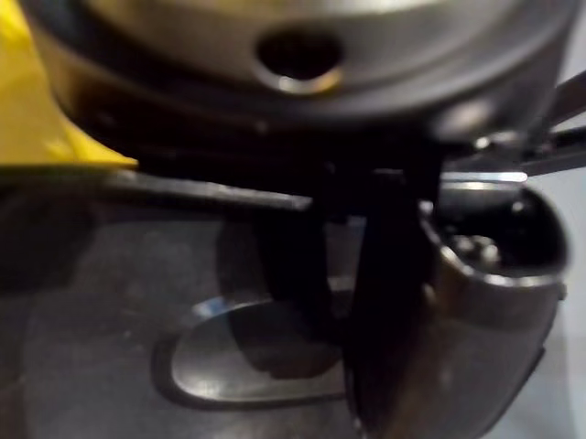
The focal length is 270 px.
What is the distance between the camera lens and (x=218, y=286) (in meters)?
0.084

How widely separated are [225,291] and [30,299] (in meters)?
0.045

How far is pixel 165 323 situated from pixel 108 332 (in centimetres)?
1.4

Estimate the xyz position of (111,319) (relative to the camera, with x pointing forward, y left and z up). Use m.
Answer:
(0.076, 0.054, -0.023)

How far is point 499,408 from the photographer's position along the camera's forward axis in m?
0.050

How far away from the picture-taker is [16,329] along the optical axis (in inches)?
2.49

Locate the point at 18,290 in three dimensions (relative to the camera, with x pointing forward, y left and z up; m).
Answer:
(0.061, 0.065, -0.012)

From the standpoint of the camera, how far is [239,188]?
64 millimetres

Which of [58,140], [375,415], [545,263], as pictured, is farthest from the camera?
[58,140]

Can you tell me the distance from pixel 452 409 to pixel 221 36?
0.073 metres

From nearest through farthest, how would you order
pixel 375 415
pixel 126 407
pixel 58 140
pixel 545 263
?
1. pixel 545 263
2. pixel 375 415
3. pixel 126 407
4. pixel 58 140

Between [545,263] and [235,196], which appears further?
[235,196]

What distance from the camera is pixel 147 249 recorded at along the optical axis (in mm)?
72

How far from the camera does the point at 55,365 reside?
0.235 feet

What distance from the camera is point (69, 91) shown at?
0.045 metres

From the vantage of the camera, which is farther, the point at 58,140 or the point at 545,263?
the point at 58,140

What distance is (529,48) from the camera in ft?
0.204

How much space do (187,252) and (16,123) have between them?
0.294 feet

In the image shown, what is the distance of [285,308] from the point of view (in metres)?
0.094

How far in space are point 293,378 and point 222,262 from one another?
5.7 cm

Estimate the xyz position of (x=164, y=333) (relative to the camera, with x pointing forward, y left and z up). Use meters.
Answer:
(0.086, 0.044, -0.030)

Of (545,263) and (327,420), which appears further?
(327,420)

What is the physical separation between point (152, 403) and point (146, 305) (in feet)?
0.122
